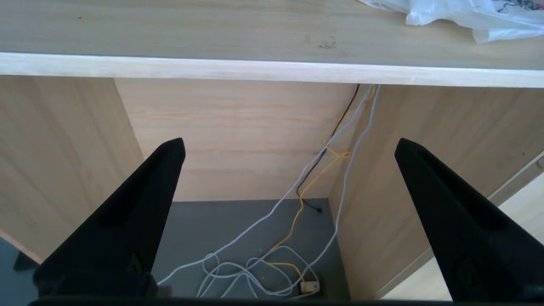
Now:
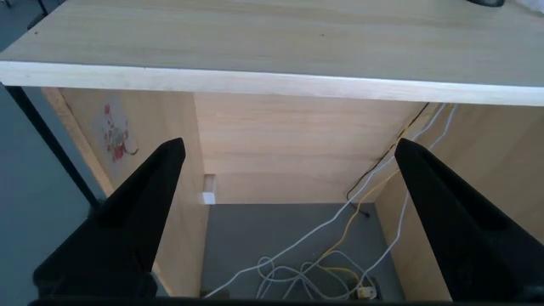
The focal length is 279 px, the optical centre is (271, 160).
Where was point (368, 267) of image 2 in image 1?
[312, 261]
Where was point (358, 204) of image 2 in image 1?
[310, 199]
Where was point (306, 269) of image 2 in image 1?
[251, 264]
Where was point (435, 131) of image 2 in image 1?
[364, 123]
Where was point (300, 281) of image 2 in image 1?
[244, 277]
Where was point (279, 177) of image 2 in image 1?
[223, 173]
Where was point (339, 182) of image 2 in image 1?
[286, 177]
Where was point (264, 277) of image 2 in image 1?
[208, 273]
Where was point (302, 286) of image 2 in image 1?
[245, 281]
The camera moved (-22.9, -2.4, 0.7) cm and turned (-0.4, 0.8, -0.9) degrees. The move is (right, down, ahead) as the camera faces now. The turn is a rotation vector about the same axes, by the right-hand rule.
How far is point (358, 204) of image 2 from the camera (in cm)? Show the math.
In image 1: (310, 199)
Lens distortion: small
With the camera's turn undone = (310, 199) rotated by (0.4, -0.8, 0.9) degrees = (305, 198)
Parallax in x = 305 - 358 = -53 px
Pixels from centre = 305 - 271 = 34 px
Depth = (focal length * move right - pixels from centre * move ahead) / parallax = (279 * (-22.9) - 34 * 0.7) / (-53) = (-6389.1 - 23.8) / (-53) = -6412.9 / (-53) = 121.0 cm
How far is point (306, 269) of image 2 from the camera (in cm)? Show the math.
In image 1: (251, 264)
Lens distortion: small
With the camera's turn undone = (251, 264) rotated by (0.4, -0.8, 0.9) degrees = (246, 262)
Parallax in x = 246 - 306 = -60 px
Pixels from centre = 246 - 271 = -25 px
Depth = (focal length * move right - pixels from centre * move ahead) / parallax = (279 * (-22.9) - (-25) * 0.7) / (-60) = (-6389.1 - (-17.5)) / (-60) = -6371.6 / (-60) = 106.2 cm
